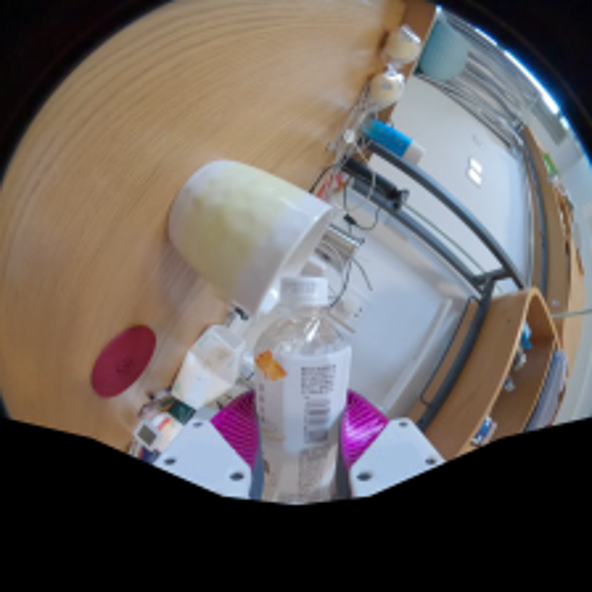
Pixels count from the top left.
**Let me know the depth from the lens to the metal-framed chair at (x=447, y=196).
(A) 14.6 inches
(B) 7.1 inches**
(A) 14.6 inches

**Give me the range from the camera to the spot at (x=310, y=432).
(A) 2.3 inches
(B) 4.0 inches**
(B) 4.0 inches

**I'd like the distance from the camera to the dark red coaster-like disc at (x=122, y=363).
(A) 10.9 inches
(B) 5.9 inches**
(B) 5.9 inches

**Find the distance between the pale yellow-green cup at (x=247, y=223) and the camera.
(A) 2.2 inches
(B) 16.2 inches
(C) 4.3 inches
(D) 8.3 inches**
(C) 4.3 inches

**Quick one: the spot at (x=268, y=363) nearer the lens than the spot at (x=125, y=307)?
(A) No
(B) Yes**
(B) Yes

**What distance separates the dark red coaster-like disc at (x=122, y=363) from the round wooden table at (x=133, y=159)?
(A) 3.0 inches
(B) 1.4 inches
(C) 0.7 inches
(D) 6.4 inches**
(D) 6.4 inches

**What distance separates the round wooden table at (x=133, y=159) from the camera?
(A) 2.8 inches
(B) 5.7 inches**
(A) 2.8 inches

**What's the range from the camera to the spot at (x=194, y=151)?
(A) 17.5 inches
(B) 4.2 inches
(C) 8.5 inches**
(B) 4.2 inches

